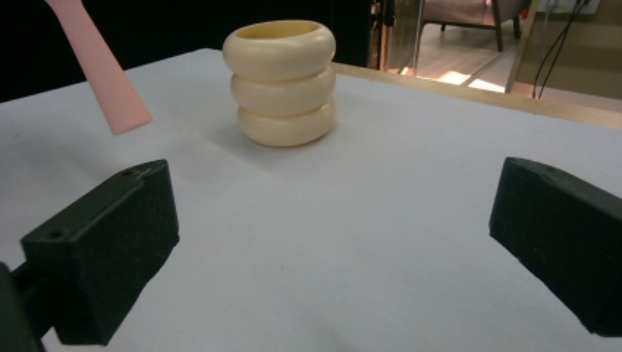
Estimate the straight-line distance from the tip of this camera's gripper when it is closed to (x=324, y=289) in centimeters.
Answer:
8.8

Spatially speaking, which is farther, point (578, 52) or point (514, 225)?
point (578, 52)

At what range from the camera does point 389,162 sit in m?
0.279

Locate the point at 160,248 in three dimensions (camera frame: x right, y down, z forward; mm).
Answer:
(-38, 19, 81)

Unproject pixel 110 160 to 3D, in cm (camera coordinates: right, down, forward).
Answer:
(-19.5, -1.5, 31.1)

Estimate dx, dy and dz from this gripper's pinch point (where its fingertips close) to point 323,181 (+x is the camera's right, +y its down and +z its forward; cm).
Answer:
(0.2, -0.2, 15.0)

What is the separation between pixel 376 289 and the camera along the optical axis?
0.177 m

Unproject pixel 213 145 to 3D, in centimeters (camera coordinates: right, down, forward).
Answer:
(-9.8, -3.0, 32.2)

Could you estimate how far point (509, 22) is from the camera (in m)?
3.172

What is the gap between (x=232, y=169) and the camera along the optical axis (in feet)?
0.935

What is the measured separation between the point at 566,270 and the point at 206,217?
0.212 metres

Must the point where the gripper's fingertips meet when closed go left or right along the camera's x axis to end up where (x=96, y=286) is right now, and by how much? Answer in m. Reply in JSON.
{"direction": "left", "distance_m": 0.049}

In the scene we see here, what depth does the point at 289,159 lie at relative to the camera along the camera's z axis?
29.2cm

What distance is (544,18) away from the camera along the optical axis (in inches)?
46.21

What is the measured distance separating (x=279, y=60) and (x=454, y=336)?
221 mm

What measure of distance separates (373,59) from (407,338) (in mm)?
1533

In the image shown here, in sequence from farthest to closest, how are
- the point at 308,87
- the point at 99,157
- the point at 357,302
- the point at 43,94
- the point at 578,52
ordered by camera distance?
the point at 578,52
the point at 43,94
the point at 99,157
the point at 308,87
the point at 357,302

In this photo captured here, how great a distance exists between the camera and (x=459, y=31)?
3.506 m

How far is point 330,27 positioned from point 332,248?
134.8cm

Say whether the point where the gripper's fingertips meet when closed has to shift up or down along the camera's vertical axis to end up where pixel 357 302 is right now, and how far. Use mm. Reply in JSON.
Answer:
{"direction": "down", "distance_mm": 62}

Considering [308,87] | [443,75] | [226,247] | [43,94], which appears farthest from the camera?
[443,75]

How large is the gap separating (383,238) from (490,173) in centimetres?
11.6

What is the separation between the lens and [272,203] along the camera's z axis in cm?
24.4

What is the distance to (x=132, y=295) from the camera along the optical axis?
0.229 feet

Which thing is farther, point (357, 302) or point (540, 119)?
point (540, 119)

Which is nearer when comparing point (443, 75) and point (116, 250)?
point (116, 250)

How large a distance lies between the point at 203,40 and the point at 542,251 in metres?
1.062
